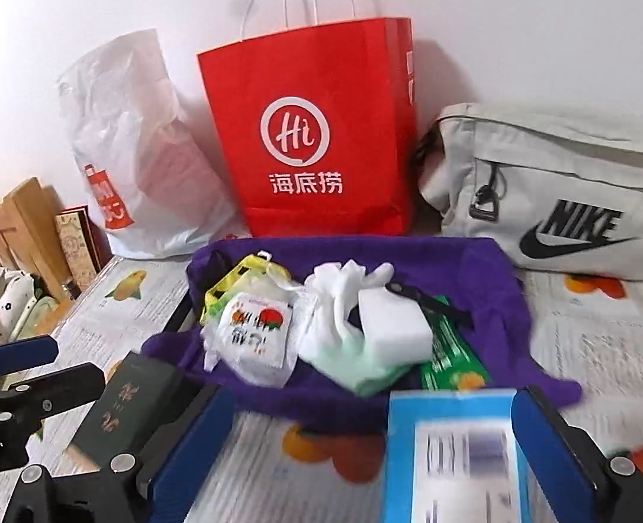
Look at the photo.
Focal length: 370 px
Input: what depth is the purple cloth near <489, 287> at
Roughly is fine. Say it as you would aloud.
Output: Thirty-two centimetres
Input: what depth is the blue tissue pack near <454, 512> at
Roughly is fine. Say it as you would aloud.
Output: Sixteen centimetres
Input: what depth is the grey Nike pouch near <567, 192> at
Roughly is fine. Say it as you would aloud.
Output: Thirty-one centimetres
Input: what depth is the white sponge near <395, 326> at
Roughly is fine. Say it as you would aloud.
Output: Twenty-nine centimetres
Input: what depth is the dark green booklet near <129, 411> at
Roughly is fine. Say it as you would aloud.
Output: Twenty-five centimetres
Input: what depth is the white Miniso plastic bag near <140, 161> at
Roughly is fine. Say it as you would aloud.
Output: Forty centimetres
